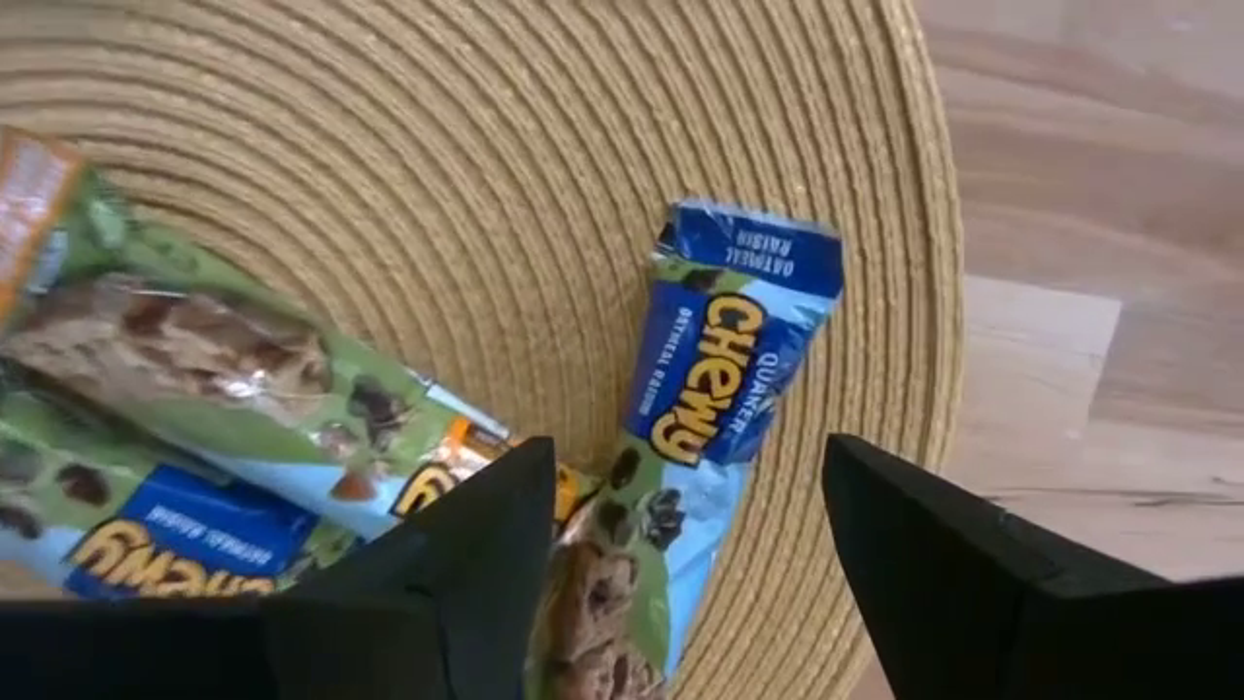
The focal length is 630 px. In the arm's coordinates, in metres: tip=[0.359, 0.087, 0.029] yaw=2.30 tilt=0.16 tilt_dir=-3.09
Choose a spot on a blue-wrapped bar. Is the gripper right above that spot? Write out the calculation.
Blue-wrapped bar: at (718, 397)
Going straight down, the gripper lands at: (665, 417)
Gap right in the image ≈ 0.011 m
Gap up in the image ≈ 0.005 m
Image right, in the arm's axes = (cos(yaw), sin(yaw)) = (cos(2.30), sin(2.30)) = (-0.666, 0.746)
Image up, in the arm's axes = (-sin(yaw), cos(yaw)) = (-0.746, -0.666)
Move = gap right × image right + gap up × image up = 0.011 × (-0.666, 0.746) + 0.005 × (-0.746, -0.666) = (-0.011, 0.005) m
Target = tip + move = (0.359, 0.087) + (-0.011, 0.005) = (0.348, 0.092) m
Distance to move = √((-0.011)² + 0.005²) = 0.012 m
Lined up (within 0.02 m)? 0.012 < 0.02, so yes
